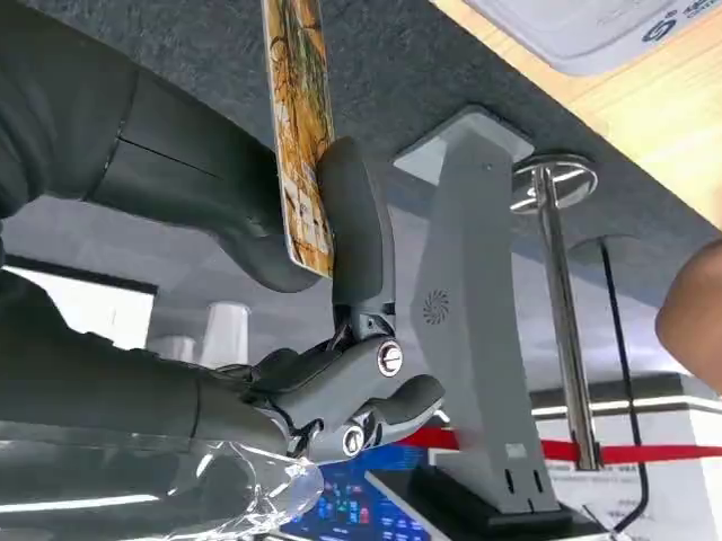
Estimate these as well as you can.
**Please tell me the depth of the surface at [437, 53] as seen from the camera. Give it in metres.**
Around 1.180 m.

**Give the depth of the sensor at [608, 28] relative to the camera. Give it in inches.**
It's 6.2 in away.

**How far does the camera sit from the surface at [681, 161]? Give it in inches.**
Its depth is about 10.8 in.

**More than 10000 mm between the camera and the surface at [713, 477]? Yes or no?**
No

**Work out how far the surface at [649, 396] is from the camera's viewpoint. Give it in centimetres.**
About 495.9 cm.

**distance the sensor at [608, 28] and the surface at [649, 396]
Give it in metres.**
Best guess: 5.719 m.

